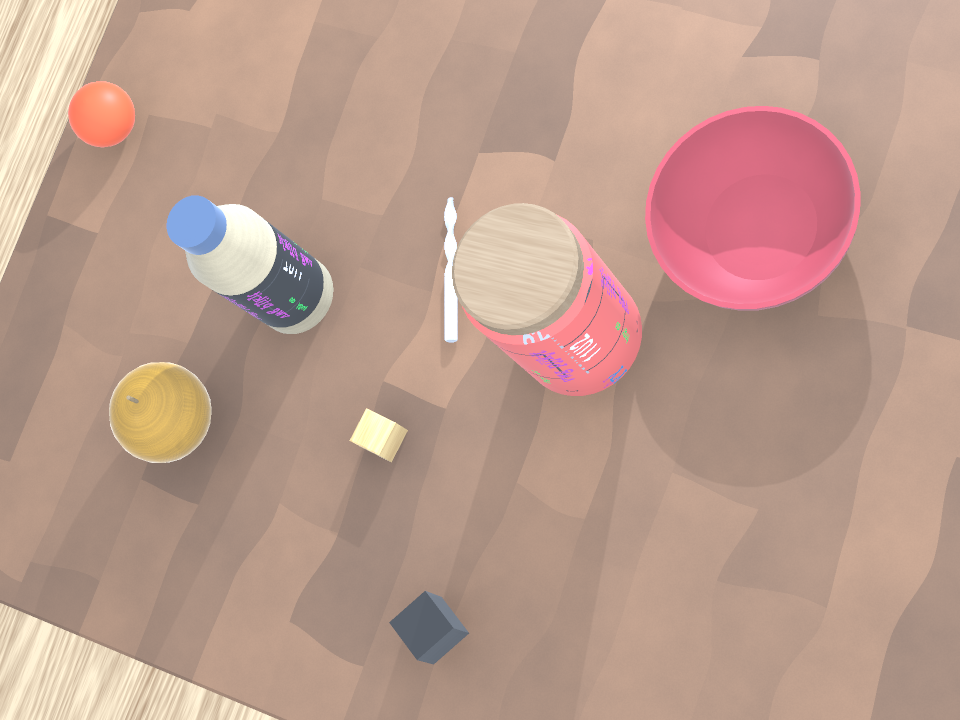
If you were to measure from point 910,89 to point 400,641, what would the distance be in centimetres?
42.7

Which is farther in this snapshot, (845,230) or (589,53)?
(589,53)

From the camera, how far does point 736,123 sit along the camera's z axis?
0.93 meters

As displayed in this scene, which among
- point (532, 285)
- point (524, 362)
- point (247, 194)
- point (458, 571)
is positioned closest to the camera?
point (532, 285)

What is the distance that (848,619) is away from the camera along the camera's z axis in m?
0.87

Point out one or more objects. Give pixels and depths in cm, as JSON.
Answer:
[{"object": "bottle", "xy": [251, 264], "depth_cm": 92.3}, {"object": "jar", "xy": [546, 299], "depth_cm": 82.0}]

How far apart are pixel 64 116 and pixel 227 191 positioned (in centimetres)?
90.6

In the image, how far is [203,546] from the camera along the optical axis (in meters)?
1.00

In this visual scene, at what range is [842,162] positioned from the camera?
0.90 metres

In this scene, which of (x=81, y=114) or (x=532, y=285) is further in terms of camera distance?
(x=81, y=114)

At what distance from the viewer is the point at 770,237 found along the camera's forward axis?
0.93 meters

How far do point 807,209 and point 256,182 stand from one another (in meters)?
0.35

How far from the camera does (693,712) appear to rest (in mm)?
880

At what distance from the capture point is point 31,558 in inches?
40.72

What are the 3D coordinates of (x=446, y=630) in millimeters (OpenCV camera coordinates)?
(-18, 149, 907)

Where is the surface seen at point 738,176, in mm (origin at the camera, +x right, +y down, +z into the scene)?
(148, -105, 945)

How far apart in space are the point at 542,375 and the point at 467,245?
10.0 centimetres

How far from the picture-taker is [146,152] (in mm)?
1087
